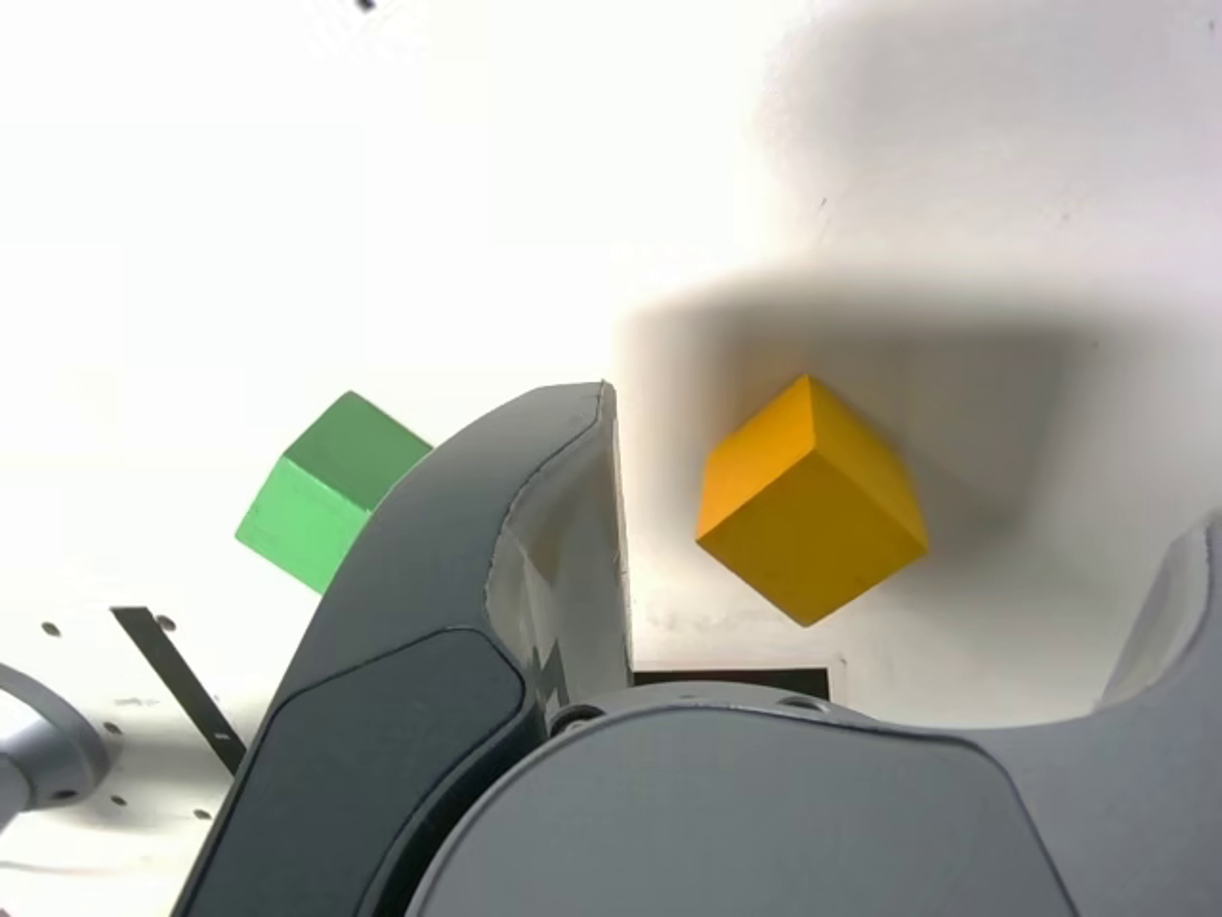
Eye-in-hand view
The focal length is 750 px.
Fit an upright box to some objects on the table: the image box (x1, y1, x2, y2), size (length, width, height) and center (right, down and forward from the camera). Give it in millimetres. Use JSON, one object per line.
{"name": "orange cube", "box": [697, 376, 928, 627], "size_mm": [42, 41, 41], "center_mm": [52, 8, 198]}

